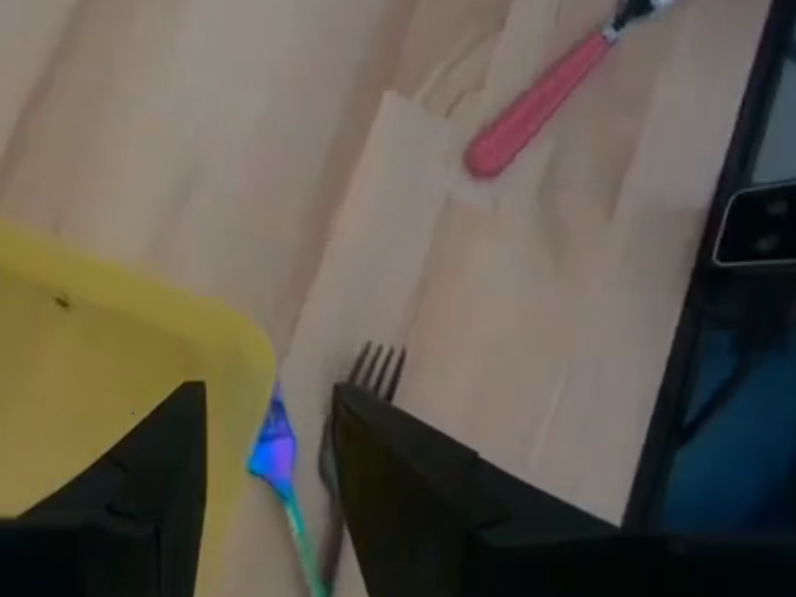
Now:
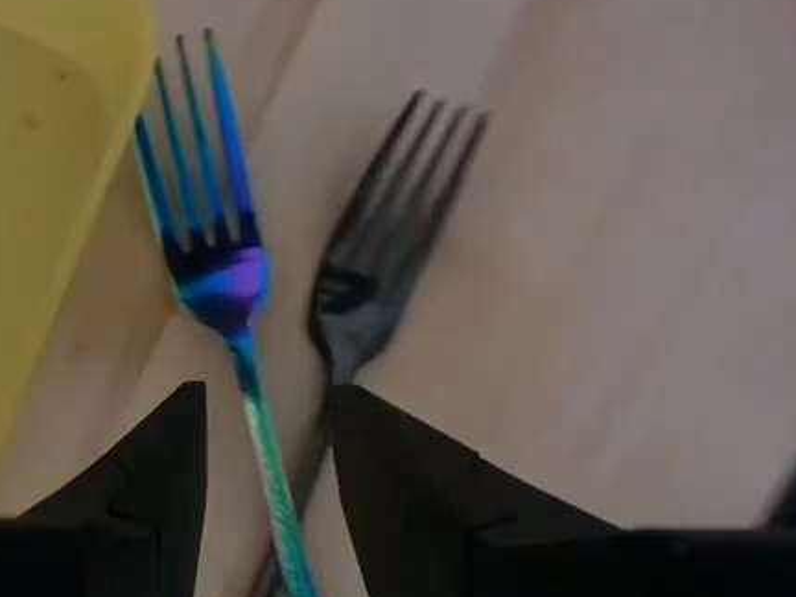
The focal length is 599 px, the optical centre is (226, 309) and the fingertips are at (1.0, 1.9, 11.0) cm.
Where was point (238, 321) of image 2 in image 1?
[278, 472]
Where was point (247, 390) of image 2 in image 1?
[287, 506]
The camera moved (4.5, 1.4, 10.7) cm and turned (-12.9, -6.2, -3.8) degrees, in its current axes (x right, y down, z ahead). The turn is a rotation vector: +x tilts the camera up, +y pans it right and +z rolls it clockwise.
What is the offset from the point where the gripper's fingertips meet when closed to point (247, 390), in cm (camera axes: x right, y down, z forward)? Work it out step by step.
Match in image 1: (287, 506)
Lens distortion: small
Without the rotation = (287, 506) rotated by (12.9, 6.2, 3.8) degrees = (341, 372)
Parallax in x = 341 − 247 = 94 px
Pixels from centre = 341 − 226 = 115 px
Depth = (focal length × move right − pixels from centre × move ahead) ÷ parallax = (599 × 4.5 − 115 × 10.7) ÷ 94 = (2695.5 − 1230.5) ÷ 94 = 1465 ÷ 94 = 15.6 cm
Right of the camera = (x − centre x) × depth ÷ focal length = (247 − 226) × 15.6 ÷ 599 = 0.5 cm
Down from the camera = (y − centre y) × depth ÷ focal length = (390 − 309) × 15.6 ÷ 599 = 2.1 cm
From the fingertips = (right, down, depth) − fingertips = (0.5, 2.1, 15.6) − (1.0, 1.9, 11.0) = (-0.5, 0.2, 4.6) cm
If I closed now, would that point be between the fingertips? no
